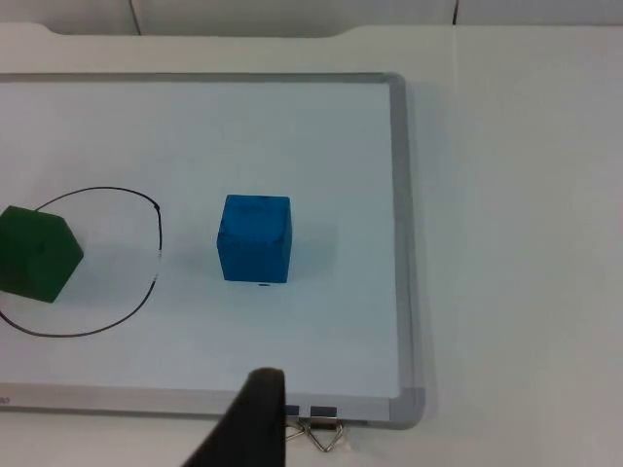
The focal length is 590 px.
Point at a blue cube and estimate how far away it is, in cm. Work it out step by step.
Location: (254, 242)
Endpoints: (252, 281), (256, 195)
Span in the image = √((256 - 252)² + (281 - 195)²) = 86 px
True span ≈ 6.8 cm
Depth = focal length × true span / span in the image = 590 × 6.8 / 86 = 46.7 cm
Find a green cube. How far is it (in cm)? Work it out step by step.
Location: (40, 248)
Endpoints: (28, 297), (46, 213)
Span in the image = √((46 - 28)² + (297 - 213)²) = 86 px
True span ≈ 6.7 cm
Depth = focal length × true span / span in the image = 590 × 6.7 / 86 = 46.0 cm
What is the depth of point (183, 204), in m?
0.538
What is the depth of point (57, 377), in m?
0.433
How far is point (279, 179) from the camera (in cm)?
55.4
